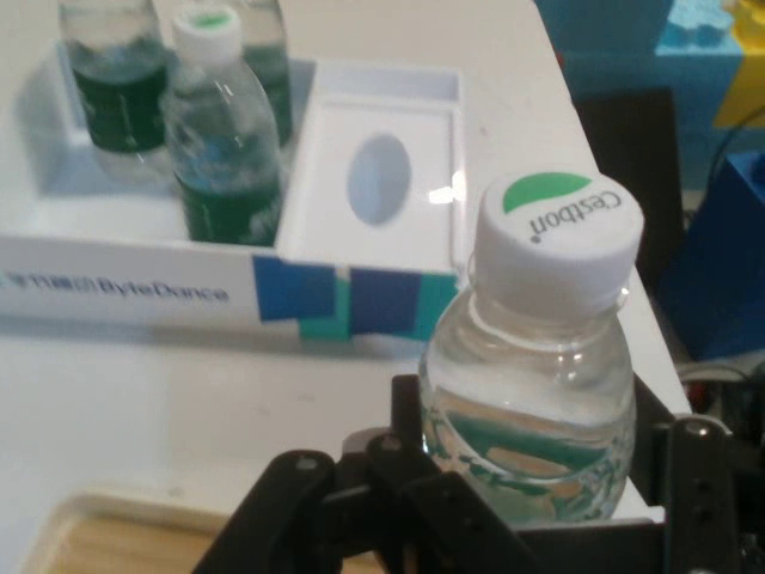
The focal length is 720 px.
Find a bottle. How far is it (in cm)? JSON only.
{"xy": [219, 116], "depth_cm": 38.2}
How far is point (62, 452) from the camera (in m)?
0.403
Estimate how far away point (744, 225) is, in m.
1.016
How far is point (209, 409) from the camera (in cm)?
42.5
